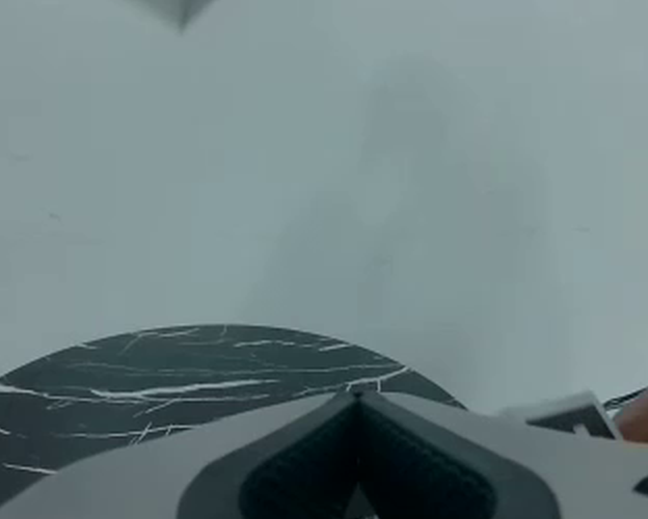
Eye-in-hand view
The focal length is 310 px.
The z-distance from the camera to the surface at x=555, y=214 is 65 centimetres.
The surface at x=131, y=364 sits 53 centimetres from the camera.
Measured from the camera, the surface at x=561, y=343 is 69 centimetres away.
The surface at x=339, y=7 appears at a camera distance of 70 centimetres.
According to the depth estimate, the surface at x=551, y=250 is 66 centimetres from the camera.
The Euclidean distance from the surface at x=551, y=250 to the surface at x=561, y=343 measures 26 centimetres.
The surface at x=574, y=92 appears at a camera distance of 57 centimetres.
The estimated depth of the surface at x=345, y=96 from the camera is 74 centimetres.
